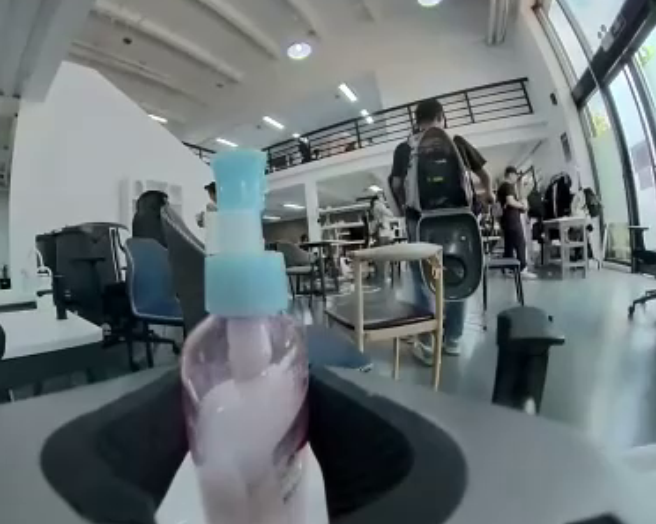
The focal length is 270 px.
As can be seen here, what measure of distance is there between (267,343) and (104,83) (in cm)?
455.2

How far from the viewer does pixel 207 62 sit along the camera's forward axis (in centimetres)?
511.6

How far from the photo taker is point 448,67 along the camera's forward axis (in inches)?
188.70

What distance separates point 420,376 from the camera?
54.15 inches

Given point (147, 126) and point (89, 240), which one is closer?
point (89, 240)

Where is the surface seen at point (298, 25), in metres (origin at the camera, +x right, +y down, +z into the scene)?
(-0.330, -5.437, 4.902)

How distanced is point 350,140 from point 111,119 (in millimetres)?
5253

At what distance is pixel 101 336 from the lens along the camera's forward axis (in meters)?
0.62

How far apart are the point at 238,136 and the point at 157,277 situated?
7204 millimetres

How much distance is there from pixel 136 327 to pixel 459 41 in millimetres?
7168

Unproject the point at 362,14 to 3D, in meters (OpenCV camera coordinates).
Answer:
(1.157, -5.514, 4.844)

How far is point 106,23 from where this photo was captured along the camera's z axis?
293.8cm

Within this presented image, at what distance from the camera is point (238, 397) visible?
0.07m

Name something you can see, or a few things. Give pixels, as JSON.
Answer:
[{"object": "clear pink bottle", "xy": [249, 447]}]

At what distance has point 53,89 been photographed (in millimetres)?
1596

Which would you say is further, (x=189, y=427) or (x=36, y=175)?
(x=36, y=175)

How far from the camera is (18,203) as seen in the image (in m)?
1.36

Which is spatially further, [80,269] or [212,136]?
[212,136]
